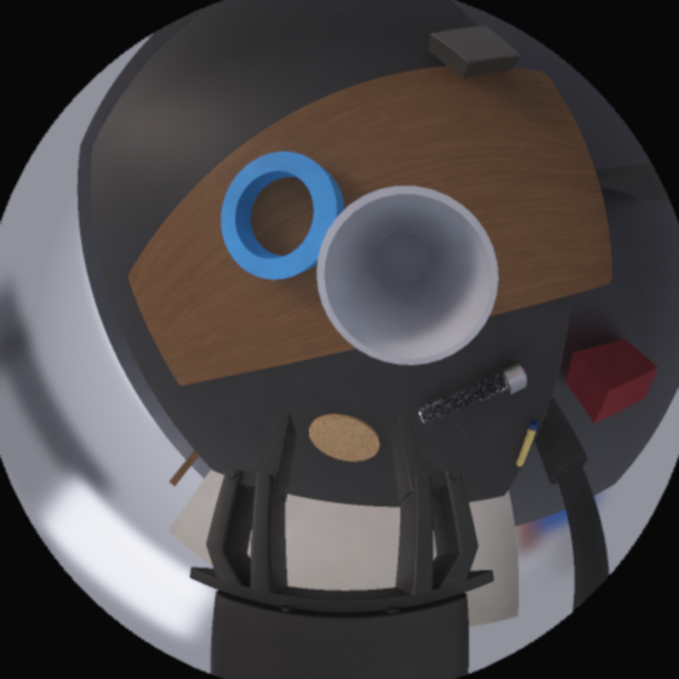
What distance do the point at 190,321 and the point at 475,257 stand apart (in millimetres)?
327

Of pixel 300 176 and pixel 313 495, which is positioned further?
pixel 313 495

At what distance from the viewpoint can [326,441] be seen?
29.4 centimetres

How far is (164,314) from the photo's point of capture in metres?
0.279

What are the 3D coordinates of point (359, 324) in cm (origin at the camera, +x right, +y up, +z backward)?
(0.9, 0.7, -10.0)

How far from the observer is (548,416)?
29.1 cm

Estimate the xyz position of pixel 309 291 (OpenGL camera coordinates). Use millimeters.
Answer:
(-28, 45, -203)

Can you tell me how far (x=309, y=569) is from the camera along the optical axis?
0.263m

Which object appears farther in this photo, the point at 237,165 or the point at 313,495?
the point at 313,495

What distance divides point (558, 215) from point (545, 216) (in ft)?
0.059

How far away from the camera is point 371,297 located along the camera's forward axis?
0.127m

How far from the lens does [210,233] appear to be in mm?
200

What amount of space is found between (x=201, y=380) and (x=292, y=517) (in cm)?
36.5

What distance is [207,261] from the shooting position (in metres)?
0.216

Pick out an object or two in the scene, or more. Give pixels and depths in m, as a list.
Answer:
- cup (414, 295): 0.145 m
- coaster (344, 437): 0.279 m
- marker (528, 441): 0.204 m

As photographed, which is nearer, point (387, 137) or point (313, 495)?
point (387, 137)

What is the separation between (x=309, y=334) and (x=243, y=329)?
8.6 cm

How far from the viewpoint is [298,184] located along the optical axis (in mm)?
160
